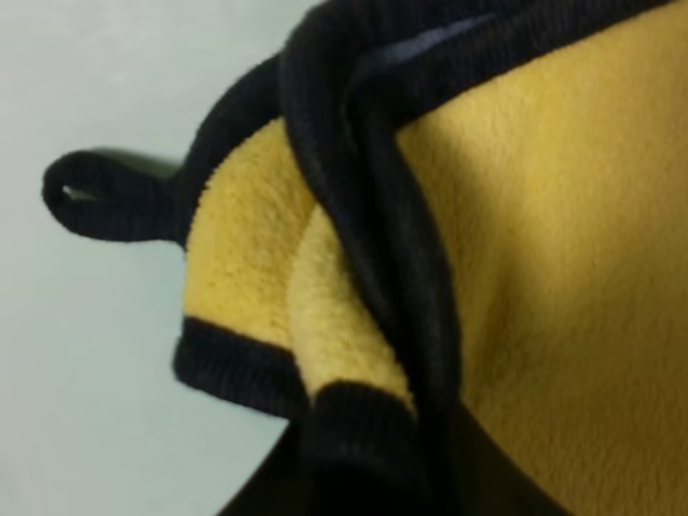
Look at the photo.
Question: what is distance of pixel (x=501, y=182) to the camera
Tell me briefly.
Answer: 13 centimetres from the camera.

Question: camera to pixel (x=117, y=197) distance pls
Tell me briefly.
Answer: Approximately 15 centimetres.

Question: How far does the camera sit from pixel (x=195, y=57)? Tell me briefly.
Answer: Close to 15 centimetres.

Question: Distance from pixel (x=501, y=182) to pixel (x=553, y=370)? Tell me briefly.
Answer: Roughly 4 centimetres in a straight line.

